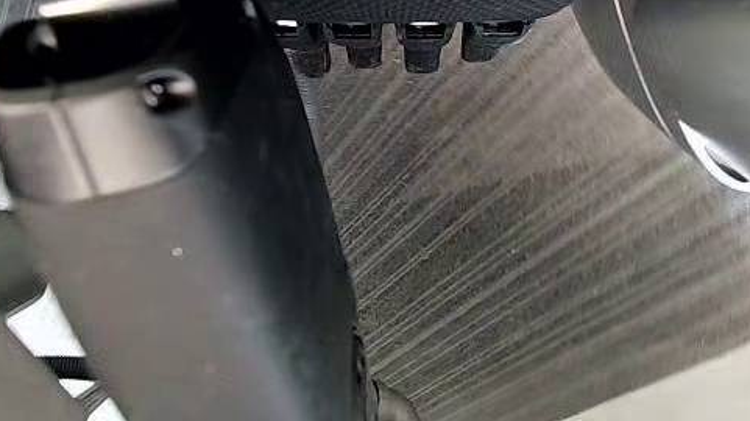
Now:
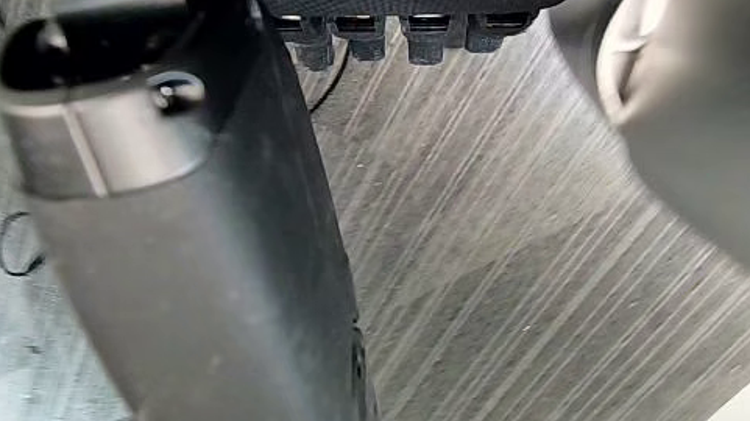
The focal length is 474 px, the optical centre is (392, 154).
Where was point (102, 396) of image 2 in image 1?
hidden
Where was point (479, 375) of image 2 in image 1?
[459, 281]
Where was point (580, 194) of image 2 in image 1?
[603, 135]
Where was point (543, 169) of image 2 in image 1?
[572, 104]
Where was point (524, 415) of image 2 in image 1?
[490, 328]
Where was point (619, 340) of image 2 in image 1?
[598, 286]
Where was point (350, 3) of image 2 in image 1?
on the gripper
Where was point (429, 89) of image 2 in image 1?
hidden
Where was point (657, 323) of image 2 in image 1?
[639, 280]
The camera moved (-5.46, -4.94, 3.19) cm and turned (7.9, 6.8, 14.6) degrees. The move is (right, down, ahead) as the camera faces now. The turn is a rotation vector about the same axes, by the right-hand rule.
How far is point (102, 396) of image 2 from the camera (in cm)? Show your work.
Match in image 1: hidden, so can't triangulate
Depth by eye ≈ 92.4 cm
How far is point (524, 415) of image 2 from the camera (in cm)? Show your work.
Match in image 1: (490, 328)
Lens distortion: small
Corrected for the turn = (490, 328) rotated by (-7.9, -6.8, -14.6) degrees = (487, 376)
Shift in y = 376 - 415 = -39 px
Pixels from centre = 376 - 154 = 222 px
Depth = (focal length · move down - pixels from centre · move ahead) / shift = (474 · (-4.94) - 222 · 3.19) / (-39) = (-2341.56 - 708.18) / (-39) = -3049.74 / (-39) = 78.2 cm
